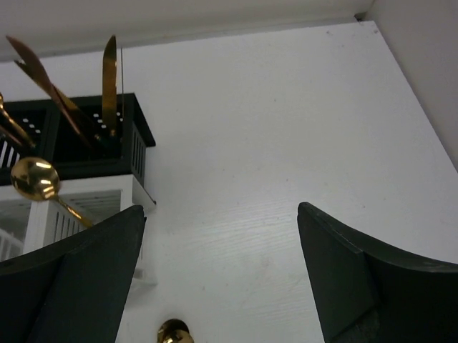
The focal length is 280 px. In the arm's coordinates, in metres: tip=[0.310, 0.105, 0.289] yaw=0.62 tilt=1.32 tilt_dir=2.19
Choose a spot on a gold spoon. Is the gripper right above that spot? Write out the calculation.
Gold spoon: at (36, 180)
Going straight down, the gripper lands at: (225, 271)
Gap right in the picture ≈ -0.188 m
Gap up in the picture ≈ 0.070 m
Picture right, in the arm's axes = (cos(yaw), sin(yaw)) = (cos(0.62), sin(0.62)) = (0.814, 0.581)
Picture up, in the arm's axes = (-sin(yaw), cos(yaw)) = (-0.581, 0.814)
Move = gap right * picture right + gap up * picture up = -0.188 * (0.814, 0.581) + 0.070 * (-0.581, 0.814) = (-0.194, -0.052) m
Target = tip + move = (0.310, 0.105) + (-0.194, -0.052) = (0.116, 0.053) m
Length of the move = sqrt((-0.194)^2 + (-0.052)^2) = 0.201 m
Lined up (within 0.02 m)? 0.201 >= 0.02, so no
